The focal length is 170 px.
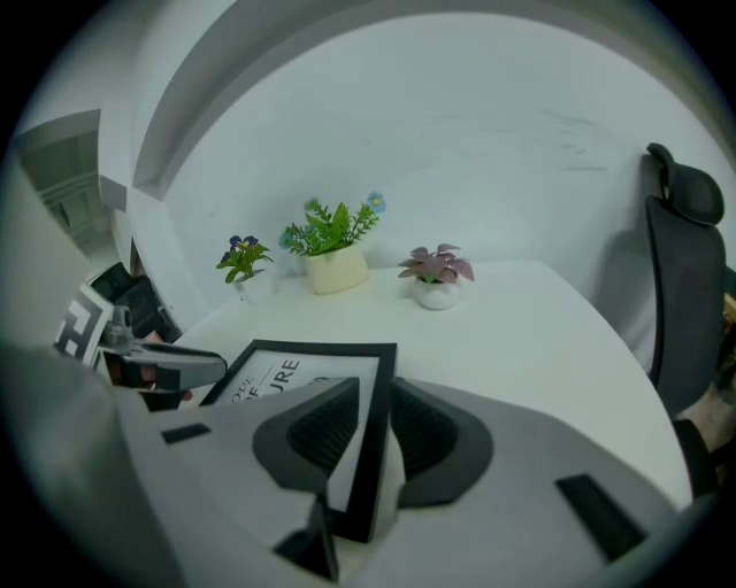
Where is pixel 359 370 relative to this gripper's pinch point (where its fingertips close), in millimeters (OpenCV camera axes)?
(-4, 20, 46)

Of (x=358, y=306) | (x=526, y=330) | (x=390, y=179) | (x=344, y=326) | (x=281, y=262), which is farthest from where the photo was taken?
(x=281, y=262)

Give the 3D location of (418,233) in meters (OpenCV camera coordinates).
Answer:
(0.099, -0.122, 0.347)

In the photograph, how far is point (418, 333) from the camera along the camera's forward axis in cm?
19.2

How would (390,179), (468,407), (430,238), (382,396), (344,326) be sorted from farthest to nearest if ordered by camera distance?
(430,238) → (390,179) → (344,326) → (382,396) → (468,407)

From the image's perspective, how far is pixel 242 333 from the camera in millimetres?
268

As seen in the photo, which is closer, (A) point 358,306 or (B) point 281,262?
(A) point 358,306

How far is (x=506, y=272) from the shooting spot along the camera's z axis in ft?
0.853

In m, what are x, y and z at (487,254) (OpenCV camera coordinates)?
(0.242, -0.078, 0.320)

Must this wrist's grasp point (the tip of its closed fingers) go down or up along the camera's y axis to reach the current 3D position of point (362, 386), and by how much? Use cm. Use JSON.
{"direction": "down", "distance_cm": 2.8}

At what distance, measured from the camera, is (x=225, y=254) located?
311 mm

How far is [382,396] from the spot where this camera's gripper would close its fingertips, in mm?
37

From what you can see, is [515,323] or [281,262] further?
[281,262]

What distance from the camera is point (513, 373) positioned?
11.7 cm

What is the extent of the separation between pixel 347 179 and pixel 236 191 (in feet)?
1.230

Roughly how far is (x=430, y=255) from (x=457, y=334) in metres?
0.097

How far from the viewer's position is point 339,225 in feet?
1.001

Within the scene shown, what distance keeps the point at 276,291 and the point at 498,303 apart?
0.449 metres

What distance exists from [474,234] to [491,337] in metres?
0.240

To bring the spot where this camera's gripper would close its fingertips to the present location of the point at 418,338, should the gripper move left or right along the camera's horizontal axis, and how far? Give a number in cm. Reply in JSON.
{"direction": "right", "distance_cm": 5.9}

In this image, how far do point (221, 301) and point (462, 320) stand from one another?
104.8cm

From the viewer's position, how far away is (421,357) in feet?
0.530

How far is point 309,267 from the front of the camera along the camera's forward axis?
31.4 centimetres

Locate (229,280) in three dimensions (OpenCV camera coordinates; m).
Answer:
(-0.295, -0.023, 0.303)

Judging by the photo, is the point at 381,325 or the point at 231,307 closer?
the point at 381,325

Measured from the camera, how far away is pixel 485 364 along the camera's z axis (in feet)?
0.441
